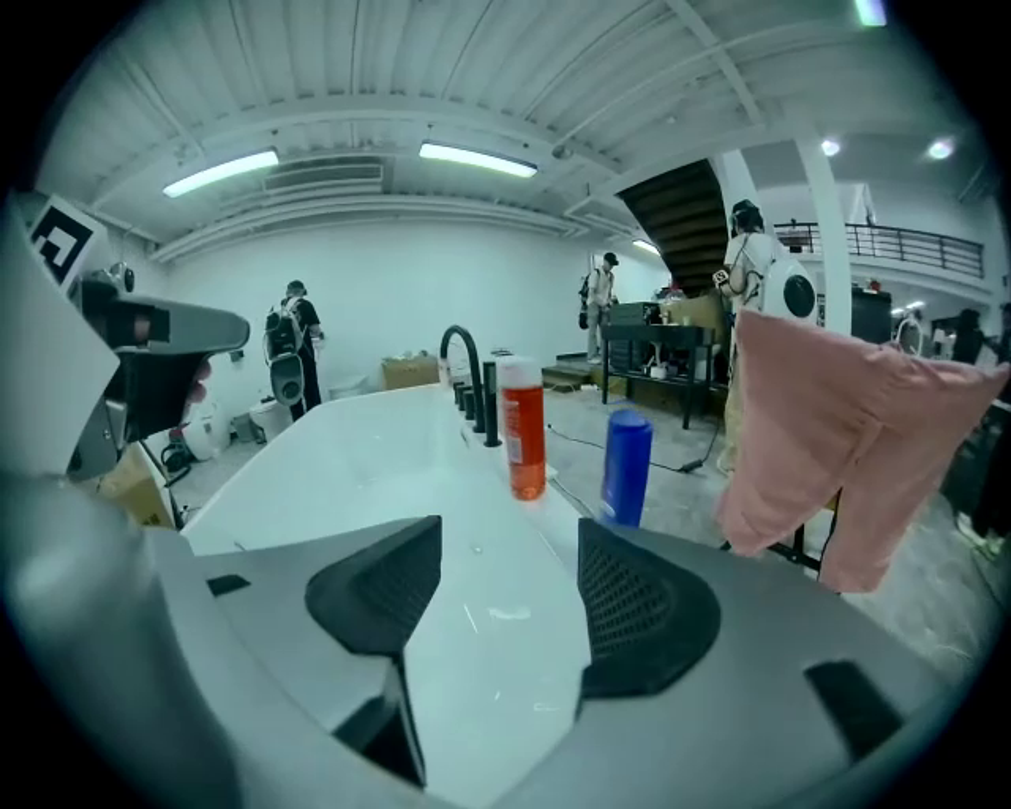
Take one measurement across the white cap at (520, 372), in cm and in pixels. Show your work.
Physical size ≈ 5.9 cm
Edges: (496, 372), (541, 372)
Size in pixels = 541 − 496 = 45 px
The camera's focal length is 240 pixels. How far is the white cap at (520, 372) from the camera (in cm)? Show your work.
Distance = focal length × physical size / size in pixels = 240 × 5.9 / 45 = 31.5 cm
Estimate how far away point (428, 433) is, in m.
1.313
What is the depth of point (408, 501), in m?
1.046
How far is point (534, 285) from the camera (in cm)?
384.1
